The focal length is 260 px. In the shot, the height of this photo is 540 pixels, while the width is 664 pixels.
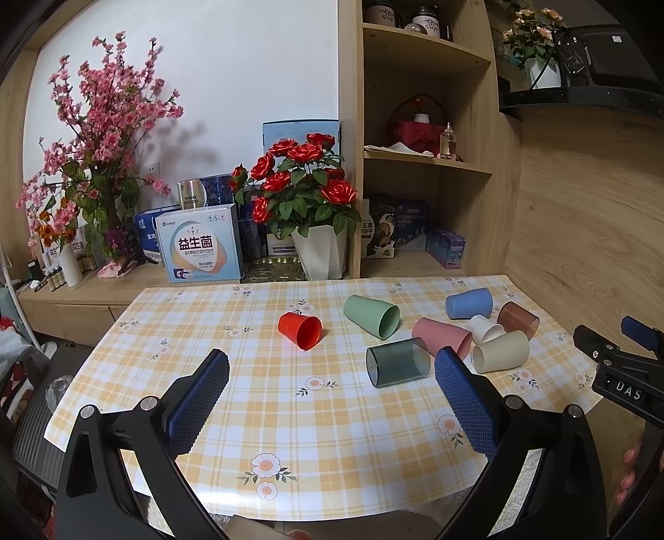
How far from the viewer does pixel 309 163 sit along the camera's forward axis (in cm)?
52.3

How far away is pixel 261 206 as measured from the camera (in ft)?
2.02

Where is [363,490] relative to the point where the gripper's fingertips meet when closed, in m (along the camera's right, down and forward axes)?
(0.041, 0.228, 0.100)

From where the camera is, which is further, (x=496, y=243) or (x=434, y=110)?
(x=434, y=110)

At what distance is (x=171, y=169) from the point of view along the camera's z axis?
0.87m

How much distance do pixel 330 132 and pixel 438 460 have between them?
0.93m

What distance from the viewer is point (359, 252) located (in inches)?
27.37

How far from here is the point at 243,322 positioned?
550 millimetres

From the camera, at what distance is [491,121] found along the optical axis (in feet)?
1.82

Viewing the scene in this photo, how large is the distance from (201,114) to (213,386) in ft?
3.58

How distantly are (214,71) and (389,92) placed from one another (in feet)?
2.32

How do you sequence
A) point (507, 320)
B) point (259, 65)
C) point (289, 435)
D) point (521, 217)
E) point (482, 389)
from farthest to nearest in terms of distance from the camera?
1. point (259, 65)
2. point (521, 217)
3. point (507, 320)
4. point (289, 435)
5. point (482, 389)

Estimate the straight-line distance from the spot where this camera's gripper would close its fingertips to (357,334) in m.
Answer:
0.40

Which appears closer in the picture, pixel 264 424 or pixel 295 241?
pixel 264 424

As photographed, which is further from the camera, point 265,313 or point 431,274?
point 431,274

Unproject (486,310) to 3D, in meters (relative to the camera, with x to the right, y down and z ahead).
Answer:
(0.366, 0.079, 0.515)

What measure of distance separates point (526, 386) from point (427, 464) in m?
0.26

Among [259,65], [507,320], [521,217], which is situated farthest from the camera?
[259,65]

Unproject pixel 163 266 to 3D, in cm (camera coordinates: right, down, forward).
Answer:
(-69.6, -3.9, 90.3)

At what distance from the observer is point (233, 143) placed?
2.812 ft

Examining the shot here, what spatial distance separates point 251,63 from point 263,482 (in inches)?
47.71

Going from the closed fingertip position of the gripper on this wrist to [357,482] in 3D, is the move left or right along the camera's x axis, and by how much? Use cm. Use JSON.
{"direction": "right", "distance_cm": 3.4}

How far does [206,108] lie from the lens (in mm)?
774

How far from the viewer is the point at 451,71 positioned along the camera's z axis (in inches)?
24.37

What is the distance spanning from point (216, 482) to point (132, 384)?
267mm

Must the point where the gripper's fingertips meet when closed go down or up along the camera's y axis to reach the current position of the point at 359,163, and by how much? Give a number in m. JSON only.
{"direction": "up", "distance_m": 0.313}

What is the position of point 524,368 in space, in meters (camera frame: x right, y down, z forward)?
(0.394, 0.187, 0.383)
